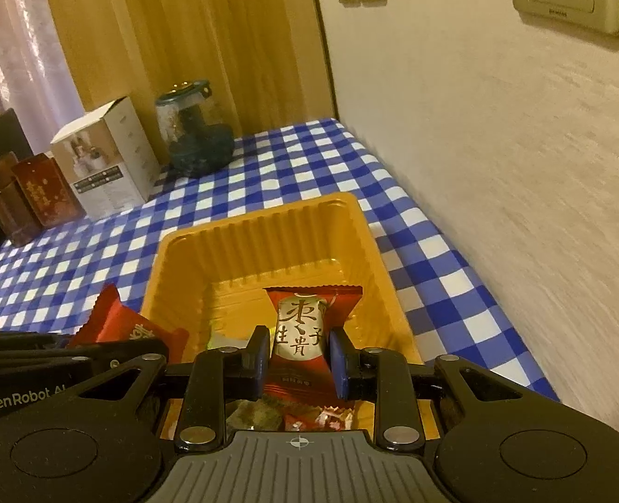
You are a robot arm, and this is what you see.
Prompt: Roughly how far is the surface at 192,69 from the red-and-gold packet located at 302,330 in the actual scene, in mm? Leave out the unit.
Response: 625

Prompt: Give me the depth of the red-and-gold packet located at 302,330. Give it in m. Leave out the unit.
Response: 0.137

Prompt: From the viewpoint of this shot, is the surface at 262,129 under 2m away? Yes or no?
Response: yes

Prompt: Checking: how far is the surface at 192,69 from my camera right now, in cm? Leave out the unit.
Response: 57.9

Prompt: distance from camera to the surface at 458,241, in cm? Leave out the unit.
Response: 35.4

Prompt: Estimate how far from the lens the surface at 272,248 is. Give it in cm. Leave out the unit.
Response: 37.2

